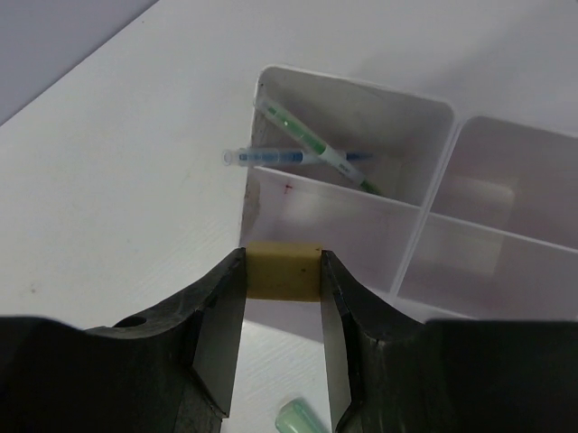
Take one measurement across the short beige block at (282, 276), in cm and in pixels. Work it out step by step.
Real span ≈ 2.4 cm
Opposite edges: (282, 300), (284, 243)
Span in the image = sqrt((284 - 282)^2 + (300 - 243)^2) = 57 px
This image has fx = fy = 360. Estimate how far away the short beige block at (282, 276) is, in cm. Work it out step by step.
Distance from the camera = focal length * real span / span in the image = 360 * 2.4 / 57 = 15.2 cm
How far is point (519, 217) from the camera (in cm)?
28.0
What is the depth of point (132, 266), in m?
0.315
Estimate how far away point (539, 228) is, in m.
0.279
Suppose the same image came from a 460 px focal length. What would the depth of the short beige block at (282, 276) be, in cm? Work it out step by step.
Distance from the camera = focal length * real span / span in the image = 460 * 2.4 / 57 = 19.4 cm
